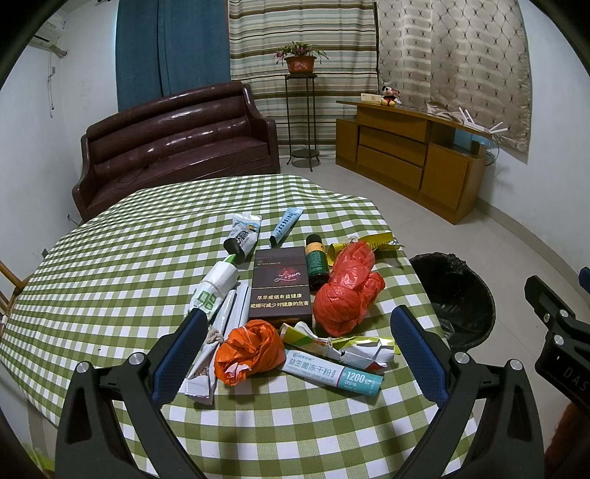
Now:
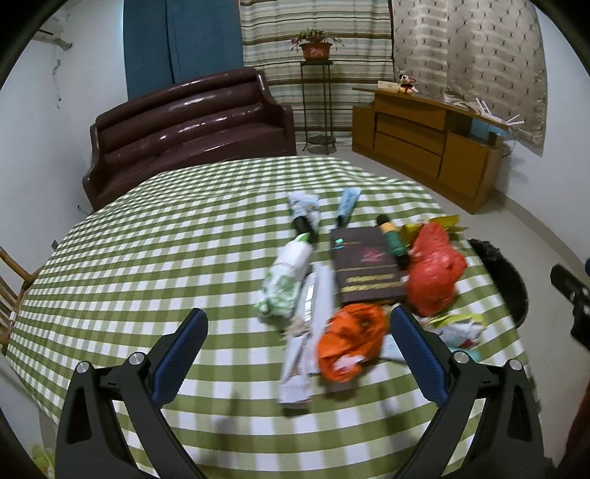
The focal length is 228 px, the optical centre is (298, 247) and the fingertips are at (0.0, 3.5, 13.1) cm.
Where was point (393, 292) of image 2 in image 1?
[299, 311]
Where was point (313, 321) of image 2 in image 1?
[225, 331]
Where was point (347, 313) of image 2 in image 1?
[245, 327]
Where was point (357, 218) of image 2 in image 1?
[293, 238]
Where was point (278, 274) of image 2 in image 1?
[200, 290]
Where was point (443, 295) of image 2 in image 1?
[350, 316]
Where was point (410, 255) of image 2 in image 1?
[329, 274]
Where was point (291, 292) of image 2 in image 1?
[210, 306]
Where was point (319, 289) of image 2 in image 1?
[235, 304]
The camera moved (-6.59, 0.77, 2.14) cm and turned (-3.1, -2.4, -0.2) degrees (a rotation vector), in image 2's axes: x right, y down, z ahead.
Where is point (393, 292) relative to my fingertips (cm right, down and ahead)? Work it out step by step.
Match in image 1: (299, 311)
Lens distortion: too large to triangulate
Depth ≈ 16.0 cm
Right of the camera ≈ 7.3 cm
Down from the camera ≈ 3.4 cm
Offset = (right, down, depth) - fingertips = (7.3, 3.4, 16.0) - (0.0, 3.5, 13.1) = (7.3, -0.1, 2.9) cm
Would the fingertips close on that exact spot? no
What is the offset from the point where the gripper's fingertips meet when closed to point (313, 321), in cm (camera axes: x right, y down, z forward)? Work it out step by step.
Match in image 1: (225, 331)
Lens distortion: too large to triangulate
Depth ≈ 15.9 cm
Right of the camera = (x - centre x) · depth / focal length = (313 - 298) · 15.9 / 228 = 1.0 cm
Down from the camera = (y - centre y) · depth / focal length = (321 - 247) · 15.9 / 228 = 5.2 cm
Offset = (right, down, depth) - fingertips = (1.0, 5.2, 15.9) - (0.0, 3.5, 13.1) = (1.0, 1.7, 2.8) cm
Would the fingertips close on that exact spot? no
